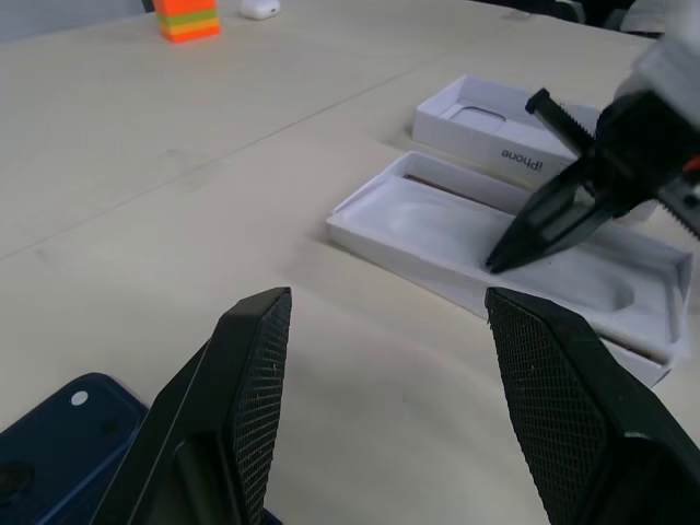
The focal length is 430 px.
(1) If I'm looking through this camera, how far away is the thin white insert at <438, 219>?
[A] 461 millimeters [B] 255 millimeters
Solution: B
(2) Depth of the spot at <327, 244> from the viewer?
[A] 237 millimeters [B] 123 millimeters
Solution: A
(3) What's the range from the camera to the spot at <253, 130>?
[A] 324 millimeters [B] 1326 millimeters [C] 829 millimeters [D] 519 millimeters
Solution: A
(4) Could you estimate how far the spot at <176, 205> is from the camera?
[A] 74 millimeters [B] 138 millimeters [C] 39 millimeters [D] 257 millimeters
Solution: D
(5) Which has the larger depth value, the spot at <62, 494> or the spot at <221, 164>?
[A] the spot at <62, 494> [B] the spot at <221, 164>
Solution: B
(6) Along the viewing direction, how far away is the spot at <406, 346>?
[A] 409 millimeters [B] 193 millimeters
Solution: B
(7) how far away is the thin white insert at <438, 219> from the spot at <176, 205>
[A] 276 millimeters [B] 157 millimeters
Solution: B
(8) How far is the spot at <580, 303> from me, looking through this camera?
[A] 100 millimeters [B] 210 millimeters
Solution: B
